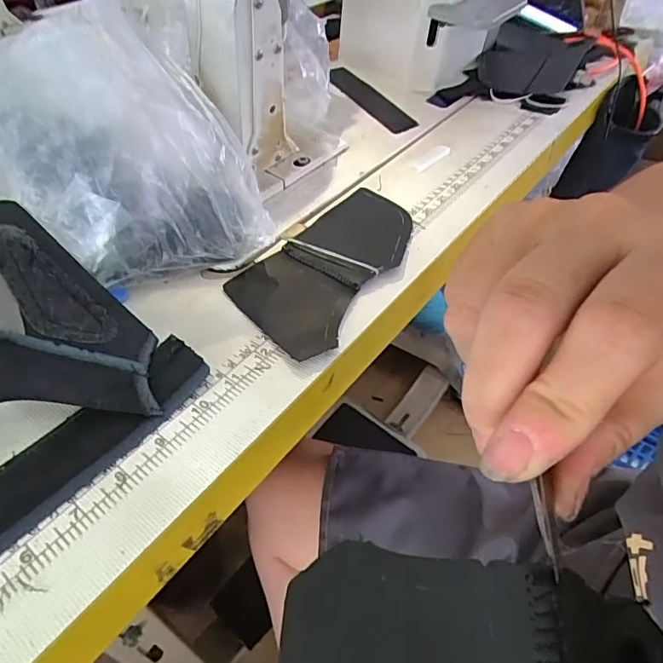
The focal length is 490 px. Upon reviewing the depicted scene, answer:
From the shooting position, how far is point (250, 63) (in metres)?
0.36

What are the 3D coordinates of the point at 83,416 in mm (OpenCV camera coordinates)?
(-139, 48, 276)

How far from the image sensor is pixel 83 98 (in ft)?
0.99

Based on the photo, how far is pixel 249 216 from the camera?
330 millimetres

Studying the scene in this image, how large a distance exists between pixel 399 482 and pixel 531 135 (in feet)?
1.22

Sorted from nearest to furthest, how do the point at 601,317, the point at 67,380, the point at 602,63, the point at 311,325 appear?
the point at 601,317 < the point at 67,380 < the point at 311,325 < the point at 602,63

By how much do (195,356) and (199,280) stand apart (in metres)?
0.08

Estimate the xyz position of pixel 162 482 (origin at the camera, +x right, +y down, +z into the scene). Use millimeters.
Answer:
(-87, 77, 251)

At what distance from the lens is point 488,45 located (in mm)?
603

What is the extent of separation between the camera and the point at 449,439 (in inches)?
44.13

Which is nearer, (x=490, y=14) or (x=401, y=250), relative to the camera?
(x=401, y=250)

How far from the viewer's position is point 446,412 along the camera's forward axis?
1.13 m

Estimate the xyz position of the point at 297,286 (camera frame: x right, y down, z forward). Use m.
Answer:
(-0.024, -0.032, 0.351)

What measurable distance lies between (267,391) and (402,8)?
49.5 centimetres

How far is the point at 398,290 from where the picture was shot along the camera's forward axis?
0.35 m

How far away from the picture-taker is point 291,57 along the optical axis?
435 mm

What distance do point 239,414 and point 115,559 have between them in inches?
3.64

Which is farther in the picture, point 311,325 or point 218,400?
point 311,325

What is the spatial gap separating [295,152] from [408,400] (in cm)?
76.0

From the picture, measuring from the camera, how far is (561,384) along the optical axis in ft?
0.36

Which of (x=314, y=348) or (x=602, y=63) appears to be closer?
(x=314, y=348)

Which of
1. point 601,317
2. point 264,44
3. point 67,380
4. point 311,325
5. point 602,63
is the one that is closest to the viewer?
point 601,317
